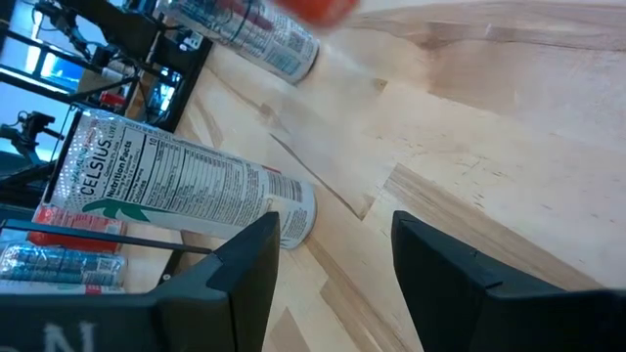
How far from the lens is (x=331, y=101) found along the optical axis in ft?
0.885

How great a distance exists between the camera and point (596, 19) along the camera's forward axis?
5.38 inches

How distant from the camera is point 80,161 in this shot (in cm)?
15.1

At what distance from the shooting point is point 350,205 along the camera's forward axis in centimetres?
22.0

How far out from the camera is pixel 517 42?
15.9cm

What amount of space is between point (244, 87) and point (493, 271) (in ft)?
1.380

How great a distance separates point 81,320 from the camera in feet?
0.118

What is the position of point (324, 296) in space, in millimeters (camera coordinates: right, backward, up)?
(9, -215, -81)

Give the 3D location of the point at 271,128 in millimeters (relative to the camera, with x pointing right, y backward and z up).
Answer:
(-43, -341, 52)

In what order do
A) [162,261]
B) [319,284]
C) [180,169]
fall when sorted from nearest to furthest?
1. [180,169]
2. [319,284]
3. [162,261]

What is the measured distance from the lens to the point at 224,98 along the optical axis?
49.1 cm

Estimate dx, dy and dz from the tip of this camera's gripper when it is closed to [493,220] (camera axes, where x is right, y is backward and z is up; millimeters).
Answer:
(74, -37, -1)

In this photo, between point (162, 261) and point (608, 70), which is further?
point (162, 261)

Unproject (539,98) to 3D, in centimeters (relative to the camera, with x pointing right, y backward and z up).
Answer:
(10.5, -14.5, 3.6)

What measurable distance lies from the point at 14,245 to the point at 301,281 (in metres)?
0.434

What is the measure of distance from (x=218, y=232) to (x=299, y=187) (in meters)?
0.065

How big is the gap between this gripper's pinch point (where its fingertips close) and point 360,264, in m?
0.099

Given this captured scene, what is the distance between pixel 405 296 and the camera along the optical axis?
0.093m

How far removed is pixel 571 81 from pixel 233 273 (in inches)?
6.29

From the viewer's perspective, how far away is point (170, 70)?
693mm

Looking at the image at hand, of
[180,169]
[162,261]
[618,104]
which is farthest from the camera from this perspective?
[162,261]

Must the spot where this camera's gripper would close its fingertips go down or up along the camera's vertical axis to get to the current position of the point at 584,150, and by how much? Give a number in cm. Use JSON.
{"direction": "up", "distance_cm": 3.0}

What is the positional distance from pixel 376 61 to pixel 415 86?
0.050 metres

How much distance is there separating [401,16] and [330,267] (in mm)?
187

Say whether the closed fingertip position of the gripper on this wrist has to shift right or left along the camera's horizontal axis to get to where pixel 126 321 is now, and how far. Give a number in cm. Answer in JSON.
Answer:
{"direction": "left", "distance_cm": 3.2}

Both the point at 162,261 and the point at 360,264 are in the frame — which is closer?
the point at 360,264

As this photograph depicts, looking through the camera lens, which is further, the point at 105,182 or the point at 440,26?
the point at 440,26
